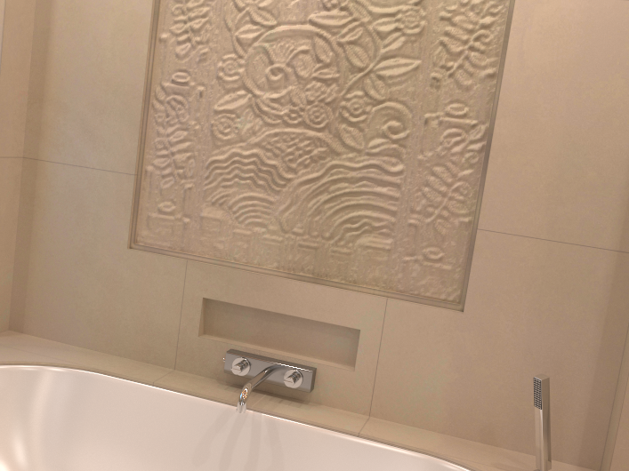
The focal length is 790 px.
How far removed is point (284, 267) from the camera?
2.40 meters

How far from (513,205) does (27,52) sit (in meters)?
1.60

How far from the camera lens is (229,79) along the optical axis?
2395mm

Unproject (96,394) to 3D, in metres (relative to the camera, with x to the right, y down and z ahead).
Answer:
(-0.67, 0.49, 2.39)

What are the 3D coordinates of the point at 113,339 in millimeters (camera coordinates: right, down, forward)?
(-661, 344, 2560)

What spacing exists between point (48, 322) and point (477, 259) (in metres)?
1.43

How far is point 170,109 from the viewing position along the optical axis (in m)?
2.46

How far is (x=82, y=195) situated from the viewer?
2.54 meters

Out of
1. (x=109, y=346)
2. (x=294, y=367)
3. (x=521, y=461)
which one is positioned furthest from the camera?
(x=109, y=346)

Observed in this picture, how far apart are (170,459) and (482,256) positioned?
1.07m

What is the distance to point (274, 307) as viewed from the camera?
2397mm

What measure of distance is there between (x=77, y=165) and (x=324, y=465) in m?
1.23

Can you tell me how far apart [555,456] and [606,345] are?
0.34 metres

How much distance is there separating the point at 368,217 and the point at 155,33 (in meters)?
0.88

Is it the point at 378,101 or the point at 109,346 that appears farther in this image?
the point at 109,346

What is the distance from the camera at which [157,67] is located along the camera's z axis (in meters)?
2.46

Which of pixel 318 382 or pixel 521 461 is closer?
pixel 521 461

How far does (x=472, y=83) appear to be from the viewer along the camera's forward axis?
2210 millimetres

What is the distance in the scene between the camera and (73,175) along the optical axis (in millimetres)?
2545

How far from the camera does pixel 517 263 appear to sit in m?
2.20

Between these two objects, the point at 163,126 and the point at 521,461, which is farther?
the point at 163,126

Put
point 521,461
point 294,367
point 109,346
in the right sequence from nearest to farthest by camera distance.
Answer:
1. point 521,461
2. point 294,367
3. point 109,346

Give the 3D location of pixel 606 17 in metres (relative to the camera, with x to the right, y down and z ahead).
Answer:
(0.75, -0.56, 2.08)
